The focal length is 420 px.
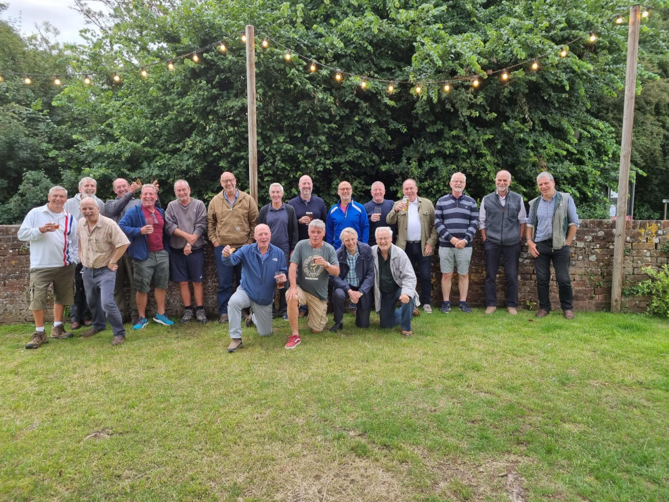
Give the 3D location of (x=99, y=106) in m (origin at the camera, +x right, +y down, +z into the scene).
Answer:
(-6.10, -3.75, 10.89)

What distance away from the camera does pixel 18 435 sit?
313 centimetres

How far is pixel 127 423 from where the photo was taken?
3233mm

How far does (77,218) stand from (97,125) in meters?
6.49

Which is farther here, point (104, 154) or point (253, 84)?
point (104, 154)

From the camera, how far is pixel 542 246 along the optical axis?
19.9 feet

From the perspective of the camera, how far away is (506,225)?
6.19 metres

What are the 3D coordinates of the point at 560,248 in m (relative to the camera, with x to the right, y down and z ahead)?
(3.22, -0.03, 5.94)

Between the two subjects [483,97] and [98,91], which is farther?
[98,91]

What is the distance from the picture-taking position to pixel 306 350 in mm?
4805

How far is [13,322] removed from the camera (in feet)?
20.2

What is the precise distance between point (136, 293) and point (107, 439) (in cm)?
326

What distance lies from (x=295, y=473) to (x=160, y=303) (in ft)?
13.5

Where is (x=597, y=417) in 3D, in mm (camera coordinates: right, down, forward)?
(2033, 1287, 3229)

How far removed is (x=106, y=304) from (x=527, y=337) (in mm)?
5220

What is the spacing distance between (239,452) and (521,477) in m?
1.81

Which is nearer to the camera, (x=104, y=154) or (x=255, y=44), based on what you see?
(x=255, y=44)

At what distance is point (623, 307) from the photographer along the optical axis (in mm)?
6401

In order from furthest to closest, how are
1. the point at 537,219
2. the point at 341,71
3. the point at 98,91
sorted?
the point at 98,91 → the point at 341,71 → the point at 537,219

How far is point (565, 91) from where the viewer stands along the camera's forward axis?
861cm

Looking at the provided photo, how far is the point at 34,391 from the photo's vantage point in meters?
3.87

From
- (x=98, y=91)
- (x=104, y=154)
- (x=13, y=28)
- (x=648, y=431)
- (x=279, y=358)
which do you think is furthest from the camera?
(x=13, y=28)

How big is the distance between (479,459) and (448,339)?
2407 millimetres
